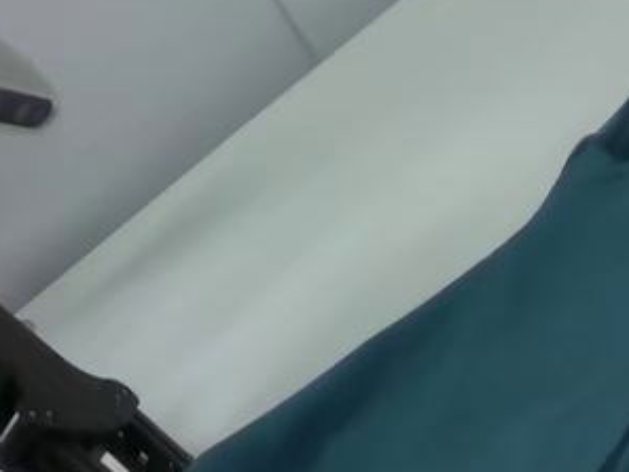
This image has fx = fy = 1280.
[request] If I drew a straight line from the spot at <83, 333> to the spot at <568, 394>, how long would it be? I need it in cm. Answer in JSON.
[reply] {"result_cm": 38.8}
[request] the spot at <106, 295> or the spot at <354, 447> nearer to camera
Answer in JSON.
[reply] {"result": "spot at <354, 447>"}
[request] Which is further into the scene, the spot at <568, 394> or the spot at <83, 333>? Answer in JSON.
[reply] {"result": "spot at <83, 333>"}
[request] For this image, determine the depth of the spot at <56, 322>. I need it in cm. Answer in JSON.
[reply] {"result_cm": 81.2}
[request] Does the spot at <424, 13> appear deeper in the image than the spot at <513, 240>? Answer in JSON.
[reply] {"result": true}
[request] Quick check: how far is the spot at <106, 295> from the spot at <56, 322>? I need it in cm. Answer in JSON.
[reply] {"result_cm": 4.2}
